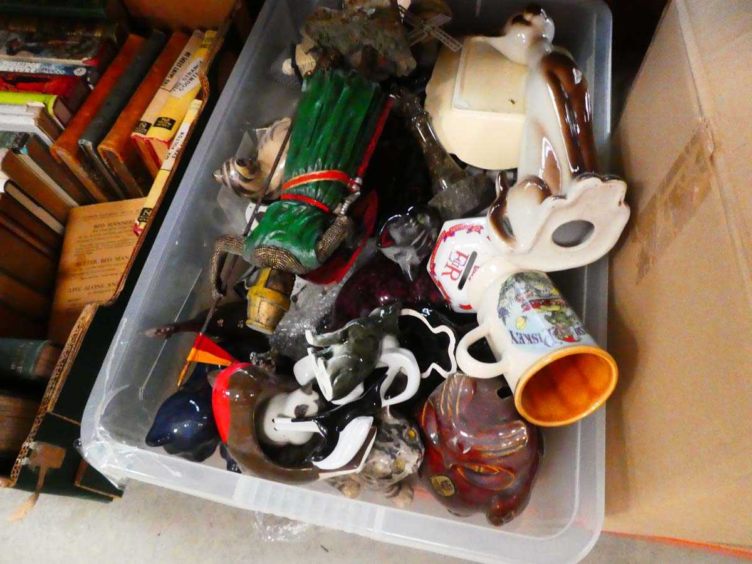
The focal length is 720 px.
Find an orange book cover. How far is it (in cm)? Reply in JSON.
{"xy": [86, 116], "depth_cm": 88.0}
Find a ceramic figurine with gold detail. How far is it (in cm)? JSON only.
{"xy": [479, 449], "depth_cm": 56.8}
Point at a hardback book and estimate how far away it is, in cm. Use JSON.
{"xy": [117, 106], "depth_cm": 88.7}
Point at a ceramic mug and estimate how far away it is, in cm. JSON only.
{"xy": [537, 349], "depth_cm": 53.2}
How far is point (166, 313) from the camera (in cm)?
72.6
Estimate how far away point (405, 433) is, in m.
0.601
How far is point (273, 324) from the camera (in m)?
0.673
